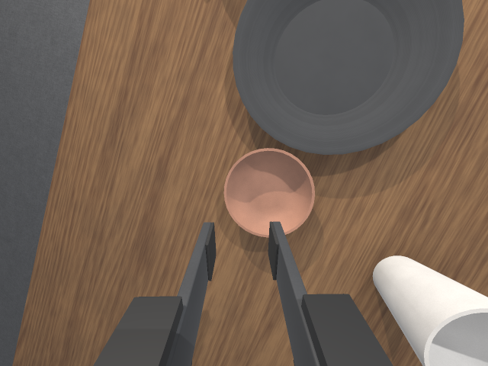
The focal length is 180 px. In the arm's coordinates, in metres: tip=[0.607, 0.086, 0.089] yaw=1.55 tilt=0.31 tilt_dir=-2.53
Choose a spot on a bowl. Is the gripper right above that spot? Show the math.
Bowl: at (269, 191)
Going straight down, the gripper lands at: (259, 200)
Gap right in the picture ≈ 0.012 m
Gap up in the picture ≈ 0.012 m
Picture right, in the arm's axes = (cos(yaw), sin(yaw)) = (cos(1.55), sin(1.55)) = (0.021, 1.000)
Picture up, in the arm's axes = (-sin(yaw), cos(yaw)) = (-1.000, 0.021)
Move = gap right × picture right + gap up × picture up = 0.012 × (0.021, 1.000) + 0.012 × (-1.000, 0.021) = (-0.012, 0.012) m
New position = tip + move = (0.607, 0.086) + (-0.012, 0.012) = (0.595, 0.098) m
Length of the move = √((-0.012)² + 0.012²) = 0.017 m
Lined up (within 0.02 m)? 0.017 < 0.02, so yes
